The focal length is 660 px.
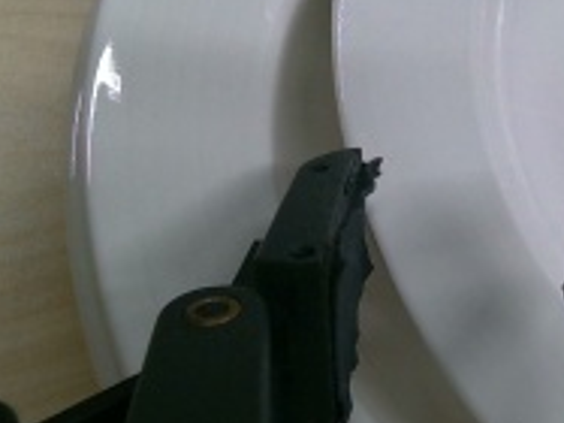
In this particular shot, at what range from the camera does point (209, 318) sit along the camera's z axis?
0.073 metres

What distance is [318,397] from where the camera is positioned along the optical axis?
0.076m

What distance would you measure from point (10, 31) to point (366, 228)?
0.289 ft

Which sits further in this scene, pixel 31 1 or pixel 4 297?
pixel 31 1

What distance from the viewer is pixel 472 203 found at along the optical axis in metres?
0.103

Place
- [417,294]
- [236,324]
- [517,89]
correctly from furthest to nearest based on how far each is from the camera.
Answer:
1. [517,89]
2. [417,294]
3. [236,324]

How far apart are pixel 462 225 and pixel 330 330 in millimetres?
35

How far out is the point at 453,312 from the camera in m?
0.094

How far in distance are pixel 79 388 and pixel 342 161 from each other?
0.214 ft

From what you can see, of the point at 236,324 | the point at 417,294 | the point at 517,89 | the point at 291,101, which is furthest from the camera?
the point at 517,89

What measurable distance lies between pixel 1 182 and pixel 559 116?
0.376 feet

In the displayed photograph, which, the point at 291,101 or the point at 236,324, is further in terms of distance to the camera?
the point at 291,101

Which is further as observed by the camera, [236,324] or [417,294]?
[417,294]

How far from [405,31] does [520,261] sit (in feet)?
0.152

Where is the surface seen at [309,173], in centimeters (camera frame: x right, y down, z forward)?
(0.4, -0.5, 9.4)

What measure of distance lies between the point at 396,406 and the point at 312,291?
1.28 inches

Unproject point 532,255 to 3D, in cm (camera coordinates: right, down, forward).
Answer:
(4.1, 0.7, 10.2)

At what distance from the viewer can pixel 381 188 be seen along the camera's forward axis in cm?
9.9

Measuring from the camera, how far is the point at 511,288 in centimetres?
9.7

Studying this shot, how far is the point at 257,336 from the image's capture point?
6.8 cm

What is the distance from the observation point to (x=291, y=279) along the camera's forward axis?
0.245 ft

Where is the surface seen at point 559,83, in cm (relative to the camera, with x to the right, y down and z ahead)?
(6.5, -3.0, 14.4)

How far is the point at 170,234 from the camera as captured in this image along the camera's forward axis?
102 millimetres
